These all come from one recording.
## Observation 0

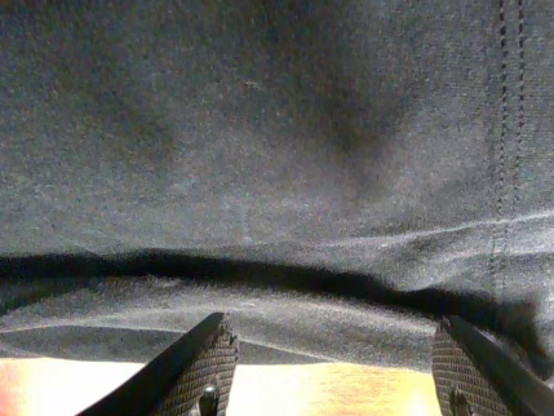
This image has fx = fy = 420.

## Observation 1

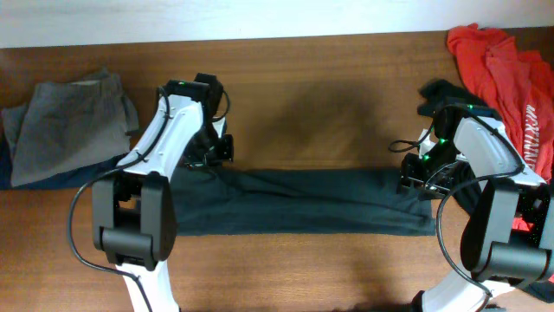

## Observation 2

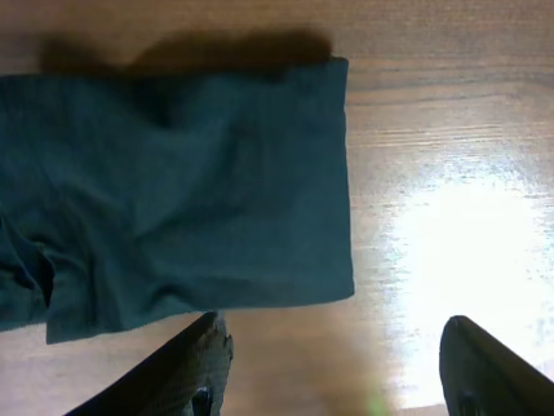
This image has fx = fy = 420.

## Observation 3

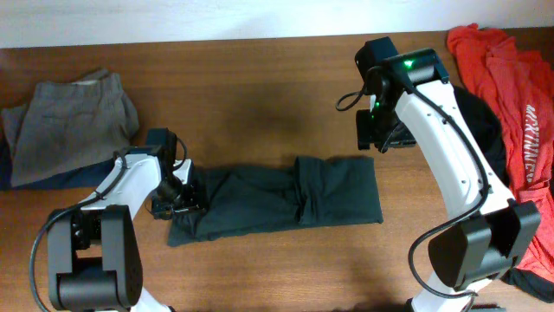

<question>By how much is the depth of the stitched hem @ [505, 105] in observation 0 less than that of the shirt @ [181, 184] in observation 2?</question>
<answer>5.7 in</answer>
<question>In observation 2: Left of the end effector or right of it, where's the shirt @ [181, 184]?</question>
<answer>left</answer>
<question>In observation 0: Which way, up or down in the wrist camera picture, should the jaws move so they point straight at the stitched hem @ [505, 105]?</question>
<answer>up</answer>
